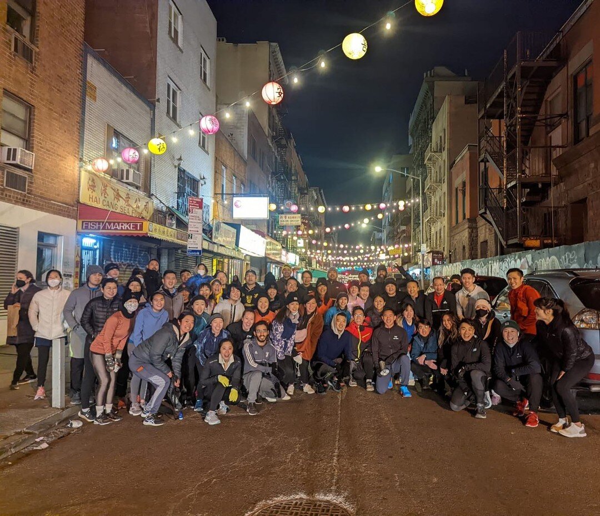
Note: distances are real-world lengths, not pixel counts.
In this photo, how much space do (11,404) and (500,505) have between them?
6401 mm

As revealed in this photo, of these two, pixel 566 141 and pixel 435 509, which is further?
pixel 566 141

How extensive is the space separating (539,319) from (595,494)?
90.3 inches

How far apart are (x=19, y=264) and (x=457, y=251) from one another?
28.5 metres

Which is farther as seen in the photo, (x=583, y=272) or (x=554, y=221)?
(x=554, y=221)

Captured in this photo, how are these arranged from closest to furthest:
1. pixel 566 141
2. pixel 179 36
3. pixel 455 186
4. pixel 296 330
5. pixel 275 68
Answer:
pixel 296 330 → pixel 566 141 → pixel 179 36 → pixel 455 186 → pixel 275 68

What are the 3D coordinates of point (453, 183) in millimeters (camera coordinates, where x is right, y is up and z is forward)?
(11527, 5648, 35031)

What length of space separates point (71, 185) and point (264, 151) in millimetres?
26044

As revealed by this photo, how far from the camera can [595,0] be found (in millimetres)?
14914

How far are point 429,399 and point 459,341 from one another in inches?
43.0

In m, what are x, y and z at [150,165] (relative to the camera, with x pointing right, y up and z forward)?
(-5.53, 3.42, 17.25)

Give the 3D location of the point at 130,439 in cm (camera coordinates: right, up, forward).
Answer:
(-201, -215, 552)

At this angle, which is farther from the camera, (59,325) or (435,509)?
(59,325)

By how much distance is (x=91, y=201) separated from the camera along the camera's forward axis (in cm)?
1316

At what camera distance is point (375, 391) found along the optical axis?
306 inches

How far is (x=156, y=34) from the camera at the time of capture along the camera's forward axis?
17.8m

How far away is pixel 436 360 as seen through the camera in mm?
7625

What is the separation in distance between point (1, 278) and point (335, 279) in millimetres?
7686

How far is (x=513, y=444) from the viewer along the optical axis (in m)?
5.27

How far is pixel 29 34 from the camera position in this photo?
11453mm

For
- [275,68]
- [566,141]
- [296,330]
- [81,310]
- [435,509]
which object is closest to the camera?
[435,509]

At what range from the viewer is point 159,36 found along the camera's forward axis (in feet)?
59.3

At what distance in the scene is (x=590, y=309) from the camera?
5949mm
